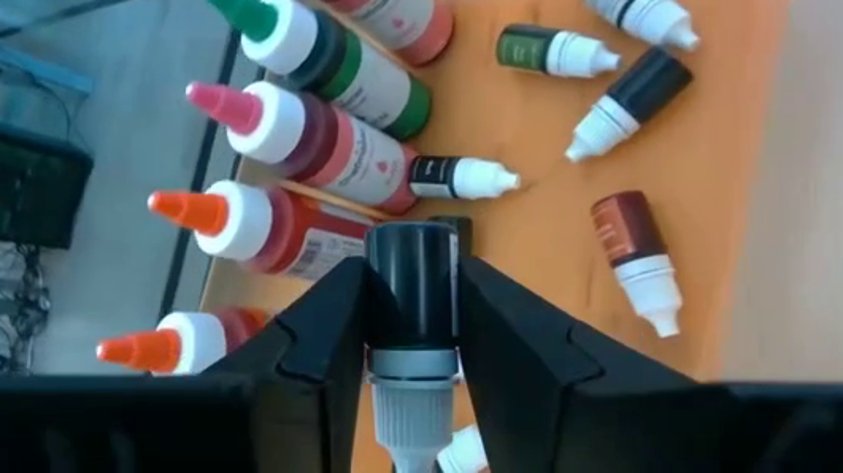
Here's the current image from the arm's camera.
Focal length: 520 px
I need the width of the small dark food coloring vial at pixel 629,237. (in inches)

0.7

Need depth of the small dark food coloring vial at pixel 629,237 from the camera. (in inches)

6.8

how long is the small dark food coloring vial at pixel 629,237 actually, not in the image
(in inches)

1.9

